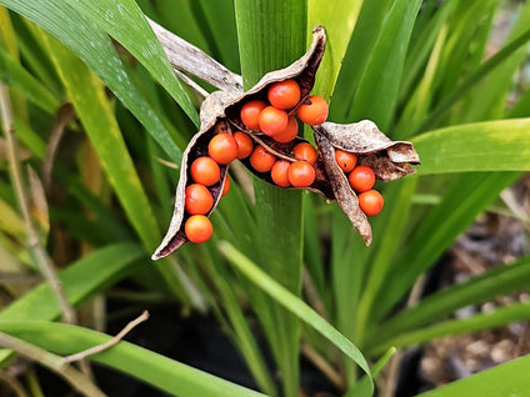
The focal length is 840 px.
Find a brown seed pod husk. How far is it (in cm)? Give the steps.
Pixel: (231, 121)
Opposite edges: (151, 256), (324, 29)
Size in the image = √((324 - 151)² + (256 - 29)²) = 285 px
Actual size ≈ 7.5 cm
Depth = focal length × actual size / size in the image = 840 × 7.5 / 285 = 22.1 cm
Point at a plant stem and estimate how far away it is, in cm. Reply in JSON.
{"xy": [23, 205], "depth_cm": 31.9}
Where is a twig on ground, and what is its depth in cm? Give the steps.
Pixel: (110, 341)
Opposite edges: (68, 362), (148, 316)
Size in the image = √((148 - 68)² + (362 - 316)²) = 92 px
Actual size ≈ 3.0 cm
Depth = focal length × actual size / size in the image = 840 × 3.0 / 92 = 27.4 cm
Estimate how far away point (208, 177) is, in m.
0.220
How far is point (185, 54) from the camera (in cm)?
25.3
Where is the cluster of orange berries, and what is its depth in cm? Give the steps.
Pixel: (264, 159)
Opposite edges: (186, 186), (356, 156)
Size in the image = √((356 - 186)² + (186 - 156)²) = 173 px
Actual size ≈ 4.5 cm
Depth = focal length × actual size / size in the image = 840 × 4.5 / 173 = 21.8 cm
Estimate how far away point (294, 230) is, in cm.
27.3
